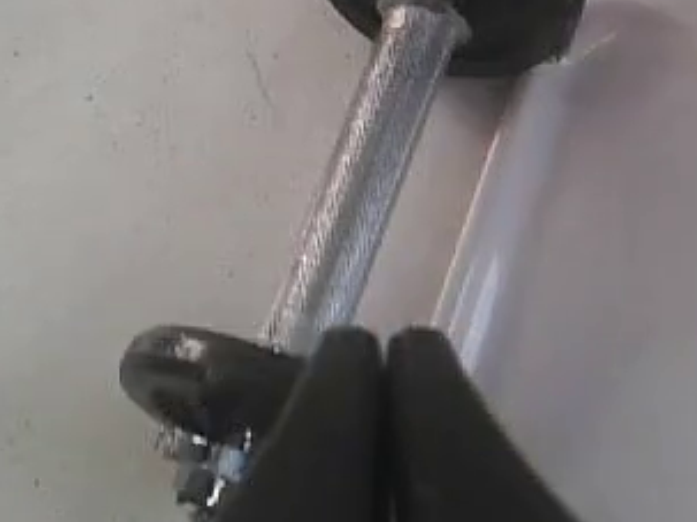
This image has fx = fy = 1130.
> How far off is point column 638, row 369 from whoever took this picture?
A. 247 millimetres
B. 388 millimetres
B
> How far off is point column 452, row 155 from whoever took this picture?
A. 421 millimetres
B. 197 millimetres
A
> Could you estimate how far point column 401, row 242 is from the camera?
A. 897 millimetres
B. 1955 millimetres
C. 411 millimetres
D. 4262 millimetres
C
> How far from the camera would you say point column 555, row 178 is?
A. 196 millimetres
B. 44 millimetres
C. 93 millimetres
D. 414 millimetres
D
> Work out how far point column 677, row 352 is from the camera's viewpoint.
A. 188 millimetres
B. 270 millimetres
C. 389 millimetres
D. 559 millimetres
C
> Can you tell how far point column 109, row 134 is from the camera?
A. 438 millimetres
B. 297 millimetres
A
